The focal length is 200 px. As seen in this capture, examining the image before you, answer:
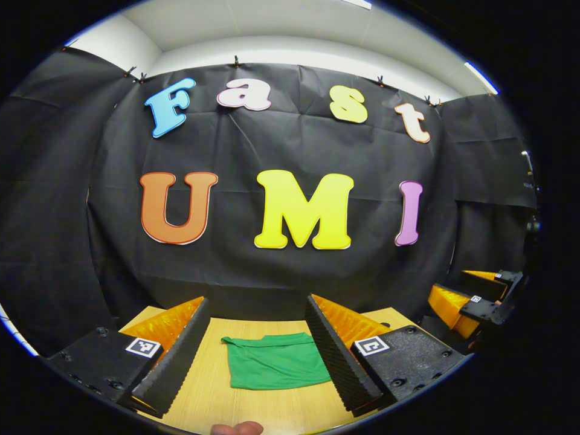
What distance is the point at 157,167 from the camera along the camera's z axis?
571mm

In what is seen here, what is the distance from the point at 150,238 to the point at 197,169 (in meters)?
0.334

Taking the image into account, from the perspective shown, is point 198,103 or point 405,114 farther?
point 405,114

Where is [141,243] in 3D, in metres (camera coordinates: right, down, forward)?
(-0.536, 0.108, 0.548)

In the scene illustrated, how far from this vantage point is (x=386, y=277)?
2.274ft

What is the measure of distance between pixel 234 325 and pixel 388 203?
2.539 ft

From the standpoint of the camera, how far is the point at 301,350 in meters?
0.449

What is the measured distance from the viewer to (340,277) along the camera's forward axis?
0.666 metres

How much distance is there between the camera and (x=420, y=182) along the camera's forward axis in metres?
0.719

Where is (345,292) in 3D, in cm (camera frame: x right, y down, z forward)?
(22.6, 32.3, 68.0)

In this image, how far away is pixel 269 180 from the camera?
61.9 centimetres

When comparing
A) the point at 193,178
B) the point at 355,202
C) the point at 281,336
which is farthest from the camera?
the point at 355,202

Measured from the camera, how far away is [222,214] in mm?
609

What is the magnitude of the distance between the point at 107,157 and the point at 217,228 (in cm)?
58.9

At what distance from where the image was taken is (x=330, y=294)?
66.5cm

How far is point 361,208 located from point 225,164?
0.514 meters

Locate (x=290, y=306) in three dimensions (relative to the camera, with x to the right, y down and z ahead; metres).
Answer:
(0.013, 0.368, 0.639)

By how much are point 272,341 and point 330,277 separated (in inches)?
12.65

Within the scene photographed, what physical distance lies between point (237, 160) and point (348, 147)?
1.353 feet

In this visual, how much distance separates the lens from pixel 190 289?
58.0 centimetres

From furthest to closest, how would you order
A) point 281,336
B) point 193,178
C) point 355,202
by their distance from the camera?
point 355,202
point 193,178
point 281,336
